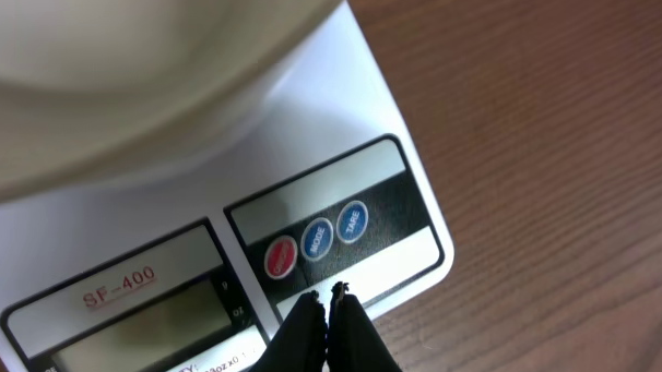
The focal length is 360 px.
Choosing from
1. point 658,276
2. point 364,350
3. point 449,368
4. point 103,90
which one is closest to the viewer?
point 364,350

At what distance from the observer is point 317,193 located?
0.125 m

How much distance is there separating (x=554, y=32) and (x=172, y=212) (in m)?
0.190

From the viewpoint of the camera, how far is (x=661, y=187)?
0.175 meters

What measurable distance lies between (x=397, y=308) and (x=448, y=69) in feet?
0.354

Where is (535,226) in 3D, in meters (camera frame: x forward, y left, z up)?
(0.162, -0.094, -0.019)

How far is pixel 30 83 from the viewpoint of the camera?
106 millimetres

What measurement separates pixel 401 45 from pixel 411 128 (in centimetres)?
3.7

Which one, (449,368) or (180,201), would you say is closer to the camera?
(180,201)

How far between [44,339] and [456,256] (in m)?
0.150

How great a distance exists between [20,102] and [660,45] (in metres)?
0.278

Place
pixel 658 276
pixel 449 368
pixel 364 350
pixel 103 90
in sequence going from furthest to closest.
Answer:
pixel 658 276 > pixel 449 368 > pixel 103 90 > pixel 364 350

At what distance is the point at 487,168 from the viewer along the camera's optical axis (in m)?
0.160

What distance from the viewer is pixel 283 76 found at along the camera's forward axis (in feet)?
0.401

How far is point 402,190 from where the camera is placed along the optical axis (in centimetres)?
13.2

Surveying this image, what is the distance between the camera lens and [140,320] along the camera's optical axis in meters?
0.113

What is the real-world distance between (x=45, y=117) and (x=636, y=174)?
246mm

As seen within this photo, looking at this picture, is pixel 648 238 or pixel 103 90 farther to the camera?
pixel 648 238

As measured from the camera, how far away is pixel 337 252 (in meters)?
0.127

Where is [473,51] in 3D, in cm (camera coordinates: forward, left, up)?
(16.4, -6.6, 6.2)

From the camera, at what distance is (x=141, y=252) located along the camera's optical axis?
113mm

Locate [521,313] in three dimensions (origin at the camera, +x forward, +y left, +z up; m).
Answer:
(0.157, -0.085, -0.057)

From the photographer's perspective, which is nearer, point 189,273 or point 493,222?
point 189,273
